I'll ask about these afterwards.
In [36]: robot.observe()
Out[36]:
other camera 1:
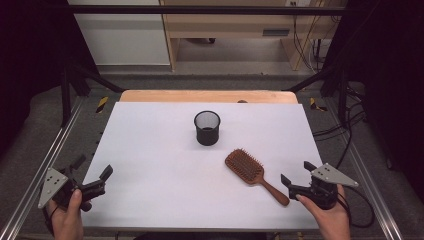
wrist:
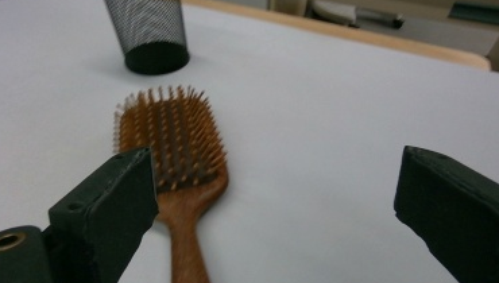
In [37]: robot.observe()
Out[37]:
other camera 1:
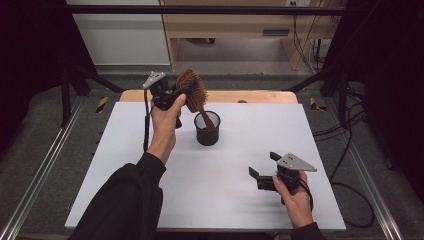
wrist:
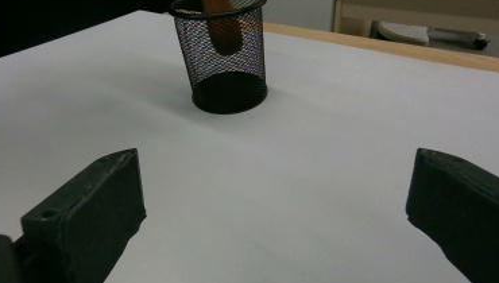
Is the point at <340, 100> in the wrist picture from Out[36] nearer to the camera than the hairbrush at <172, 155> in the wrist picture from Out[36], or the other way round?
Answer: the hairbrush at <172, 155> in the wrist picture from Out[36]
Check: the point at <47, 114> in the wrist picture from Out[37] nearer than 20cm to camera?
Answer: no
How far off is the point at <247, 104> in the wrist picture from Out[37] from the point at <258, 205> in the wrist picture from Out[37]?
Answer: 12.3cm
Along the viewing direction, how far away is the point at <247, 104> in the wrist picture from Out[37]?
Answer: 29.5cm
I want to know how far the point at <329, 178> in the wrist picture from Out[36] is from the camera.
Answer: 24.0cm
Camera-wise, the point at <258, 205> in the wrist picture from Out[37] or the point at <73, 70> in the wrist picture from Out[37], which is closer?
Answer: the point at <258, 205> in the wrist picture from Out[37]
